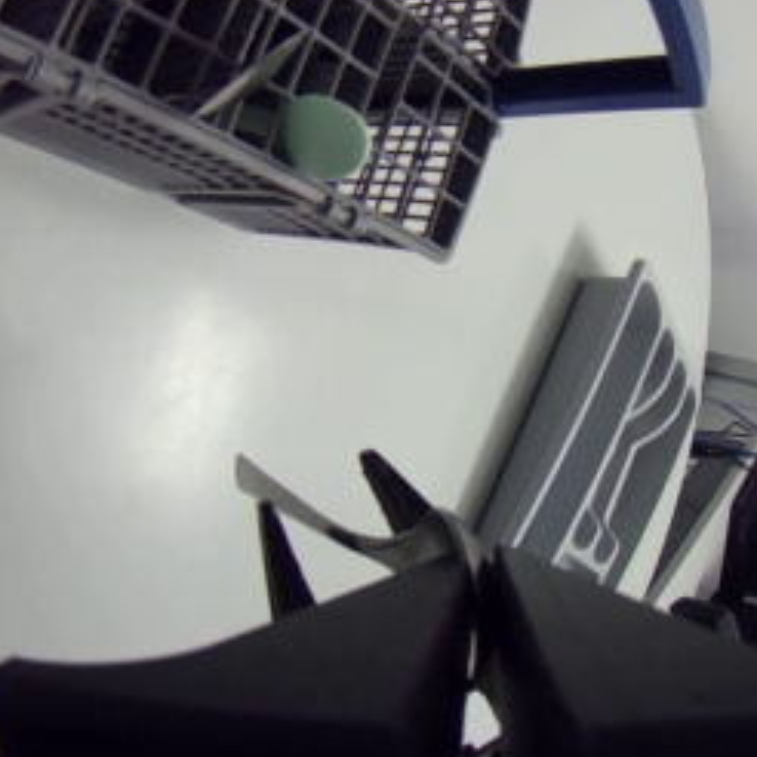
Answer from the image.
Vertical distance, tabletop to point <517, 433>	0 cm.
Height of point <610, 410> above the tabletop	4 cm.
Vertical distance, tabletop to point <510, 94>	13 cm.
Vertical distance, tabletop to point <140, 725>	25 cm.
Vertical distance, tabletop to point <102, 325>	0 cm.
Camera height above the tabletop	28 cm.
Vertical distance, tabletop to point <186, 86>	12 cm.
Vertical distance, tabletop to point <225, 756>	25 cm.
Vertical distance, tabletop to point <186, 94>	12 cm.
